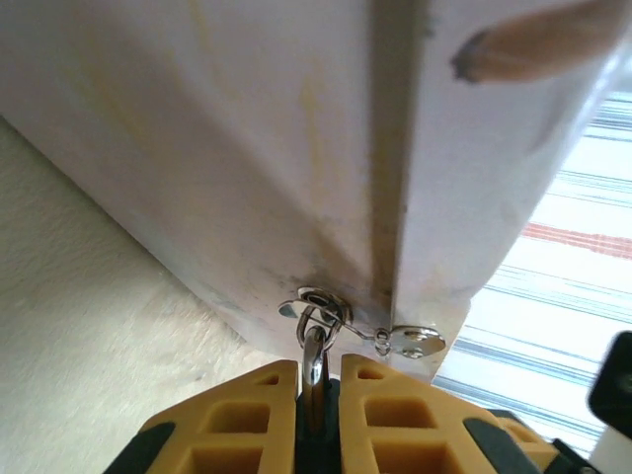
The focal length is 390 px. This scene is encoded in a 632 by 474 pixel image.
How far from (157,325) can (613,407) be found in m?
0.188

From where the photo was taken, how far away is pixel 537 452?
16.7 centimetres

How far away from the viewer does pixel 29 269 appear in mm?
82

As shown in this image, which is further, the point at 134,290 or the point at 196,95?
the point at 134,290

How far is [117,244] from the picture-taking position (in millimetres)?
103

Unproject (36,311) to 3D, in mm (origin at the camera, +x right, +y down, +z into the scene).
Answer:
(-62, 17, 86)

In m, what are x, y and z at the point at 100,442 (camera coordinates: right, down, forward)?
(-0.063, 0.062, 0.114)

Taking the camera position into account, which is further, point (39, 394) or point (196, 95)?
point (39, 394)

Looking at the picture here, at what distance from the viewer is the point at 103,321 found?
10.4cm

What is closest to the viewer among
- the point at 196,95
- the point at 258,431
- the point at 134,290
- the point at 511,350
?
the point at 196,95

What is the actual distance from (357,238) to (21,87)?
58mm

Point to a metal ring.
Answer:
(321, 304)

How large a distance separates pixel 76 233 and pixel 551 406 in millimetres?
739

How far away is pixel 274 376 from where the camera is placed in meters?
0.082

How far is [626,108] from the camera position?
68.5 centimetres

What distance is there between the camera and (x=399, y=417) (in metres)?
0.072

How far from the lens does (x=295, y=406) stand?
0.236 ft

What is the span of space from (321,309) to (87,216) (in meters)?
0.061
